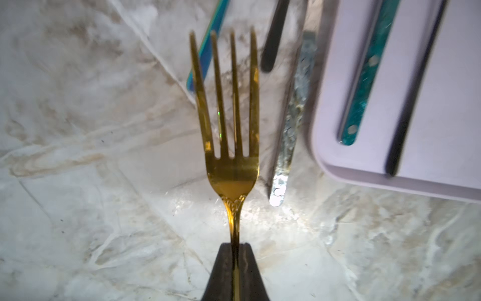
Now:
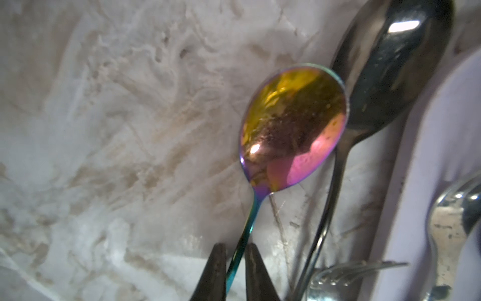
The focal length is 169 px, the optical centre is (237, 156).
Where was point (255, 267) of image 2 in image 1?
on the gripper
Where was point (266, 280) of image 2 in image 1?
on the gripper
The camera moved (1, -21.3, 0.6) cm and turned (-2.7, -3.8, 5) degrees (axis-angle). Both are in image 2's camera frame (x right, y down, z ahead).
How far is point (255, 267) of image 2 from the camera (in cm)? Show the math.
Same point in image 1: it moves with the camera, so can't triangulate
Estimated depth ≈ 7.3 cm
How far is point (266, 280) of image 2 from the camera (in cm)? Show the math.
Same point in image 1: it moves with the camera, so can't triangulate
Estimated depth ≈ 6.7 cm
